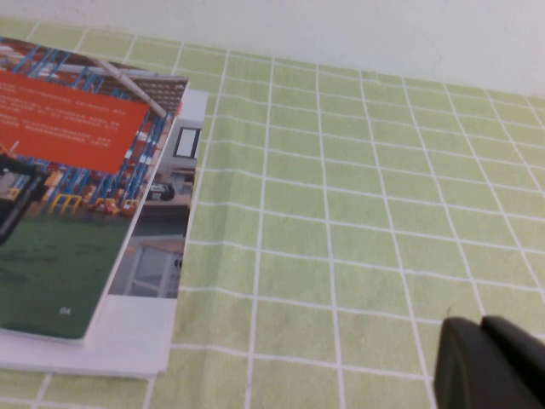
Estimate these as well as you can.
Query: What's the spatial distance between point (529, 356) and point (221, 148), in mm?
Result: ~367 mm
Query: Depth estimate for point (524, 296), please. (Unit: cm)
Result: ~38.7 cm
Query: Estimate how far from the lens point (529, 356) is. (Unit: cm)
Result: ~9.6 cm
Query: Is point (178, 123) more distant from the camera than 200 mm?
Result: yes
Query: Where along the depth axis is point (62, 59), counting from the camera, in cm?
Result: ~46.2 cm
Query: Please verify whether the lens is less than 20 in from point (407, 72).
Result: no
